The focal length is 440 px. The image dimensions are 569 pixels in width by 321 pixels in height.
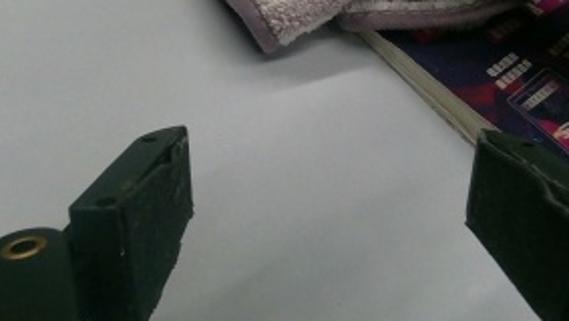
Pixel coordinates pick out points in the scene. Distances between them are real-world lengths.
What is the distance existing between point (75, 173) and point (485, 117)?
14.9 cm

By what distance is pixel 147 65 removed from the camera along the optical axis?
176mm

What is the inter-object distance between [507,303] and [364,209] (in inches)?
1.97

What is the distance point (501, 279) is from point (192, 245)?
9.6 centimetres

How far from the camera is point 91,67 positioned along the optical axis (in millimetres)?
171

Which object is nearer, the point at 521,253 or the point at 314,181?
the point at 521,253

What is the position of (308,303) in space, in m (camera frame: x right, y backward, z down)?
(0.007, -0.125, 0.040)

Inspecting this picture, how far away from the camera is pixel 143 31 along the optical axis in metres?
0.189

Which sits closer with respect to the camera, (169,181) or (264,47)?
(169,181)

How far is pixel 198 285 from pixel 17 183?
6.6cm

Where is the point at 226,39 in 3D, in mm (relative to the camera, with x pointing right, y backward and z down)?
(-26, -192, -54)

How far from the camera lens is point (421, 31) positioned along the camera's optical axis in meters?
0.199

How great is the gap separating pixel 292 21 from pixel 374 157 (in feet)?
0.208

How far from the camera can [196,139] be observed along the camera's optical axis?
0.155 metres

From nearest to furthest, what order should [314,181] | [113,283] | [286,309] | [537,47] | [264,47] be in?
[113,283], [286,309], [314,181], [264,47], [537,47]

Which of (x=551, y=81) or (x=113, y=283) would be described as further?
(x=551, y=81)

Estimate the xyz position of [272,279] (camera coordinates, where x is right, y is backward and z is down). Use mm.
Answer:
(-3, -128, 34)

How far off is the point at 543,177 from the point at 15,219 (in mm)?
136

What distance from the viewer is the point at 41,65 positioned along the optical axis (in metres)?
0.168

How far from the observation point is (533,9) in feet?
0.748

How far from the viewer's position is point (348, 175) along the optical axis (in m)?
0.154

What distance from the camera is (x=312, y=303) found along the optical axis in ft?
0.410

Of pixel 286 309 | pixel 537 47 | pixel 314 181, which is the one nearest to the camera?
pixel 286 309
